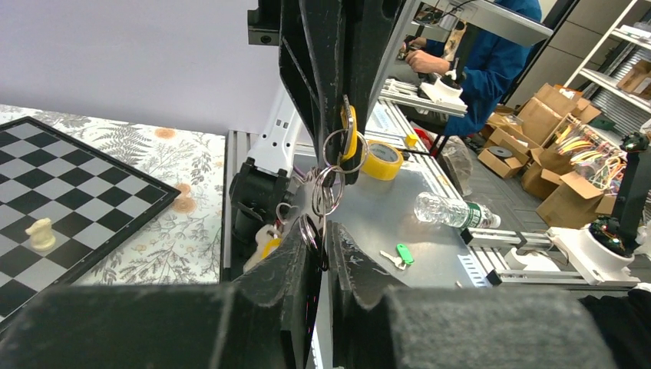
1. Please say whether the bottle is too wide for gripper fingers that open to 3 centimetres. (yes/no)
yes
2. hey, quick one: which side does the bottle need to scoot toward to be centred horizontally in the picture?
left
